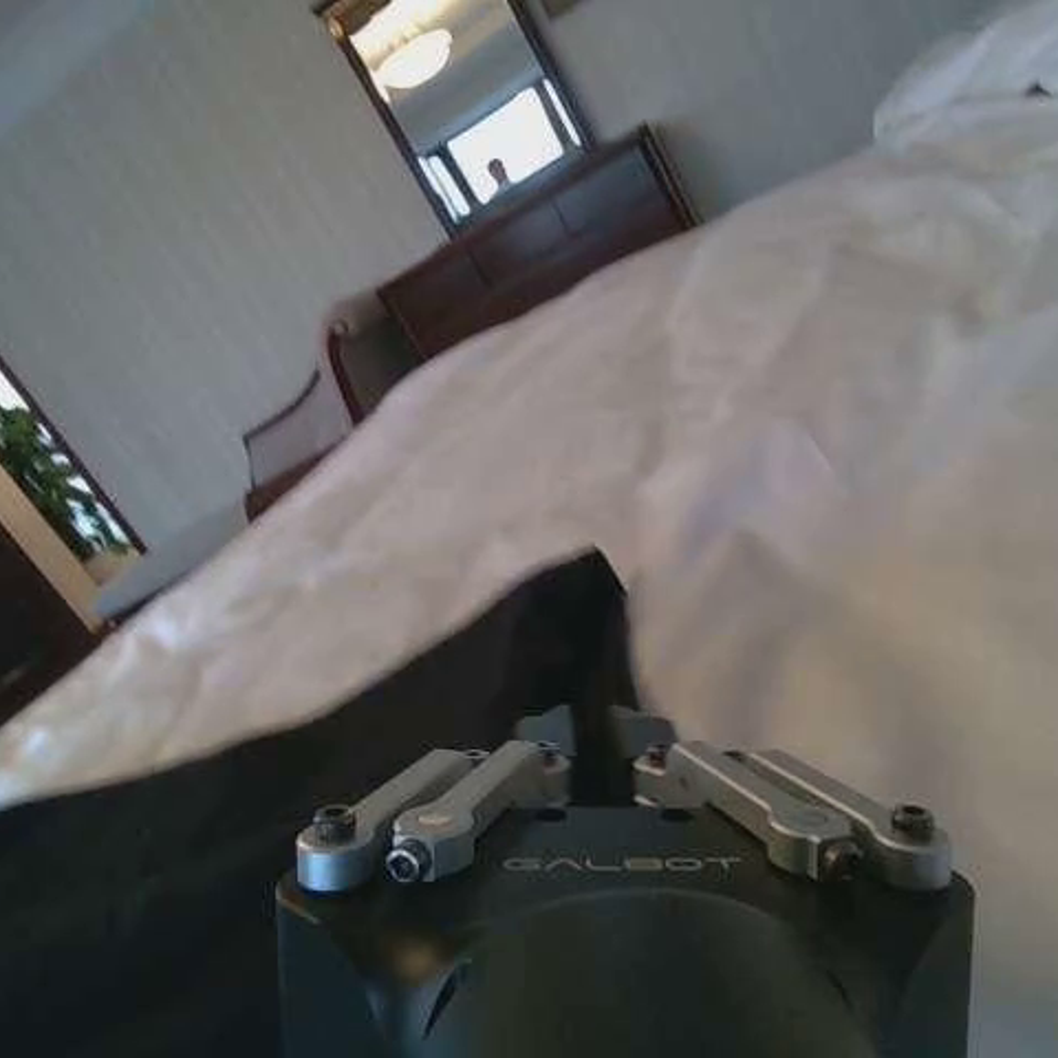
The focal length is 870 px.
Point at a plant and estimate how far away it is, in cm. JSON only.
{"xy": [23, 446], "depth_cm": 516.1}
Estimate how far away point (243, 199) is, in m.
3.715
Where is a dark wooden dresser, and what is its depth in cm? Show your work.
Location: (616, 199)
Endpoints: (396, 315), (674, 172)
Span in pixels = √((674 - 396)² + (315 - 172)²) = 313 px
True span ≈ 115.2 cm
Depth = focal length · true span / span in pixels = 870 · 115.2 / 313 = 320.2 cm
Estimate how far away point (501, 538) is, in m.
0.521
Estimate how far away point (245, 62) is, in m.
3.474
